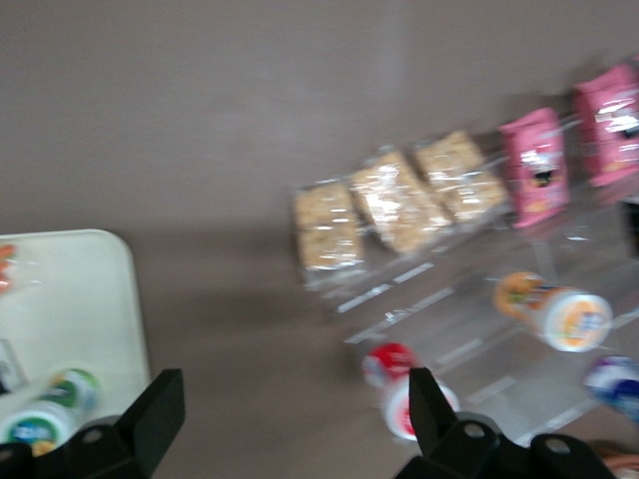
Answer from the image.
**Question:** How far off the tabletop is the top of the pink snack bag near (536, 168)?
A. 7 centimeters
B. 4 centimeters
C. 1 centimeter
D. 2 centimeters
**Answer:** A.

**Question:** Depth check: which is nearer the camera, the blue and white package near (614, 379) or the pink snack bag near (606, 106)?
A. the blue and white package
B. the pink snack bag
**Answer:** A.

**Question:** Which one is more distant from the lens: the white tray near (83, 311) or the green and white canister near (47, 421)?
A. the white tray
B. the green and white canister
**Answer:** A.

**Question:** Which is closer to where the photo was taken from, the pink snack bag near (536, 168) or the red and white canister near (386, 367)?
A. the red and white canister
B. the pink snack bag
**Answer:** A.

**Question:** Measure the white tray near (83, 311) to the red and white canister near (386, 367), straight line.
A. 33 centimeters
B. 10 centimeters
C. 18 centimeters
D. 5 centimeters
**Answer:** A.

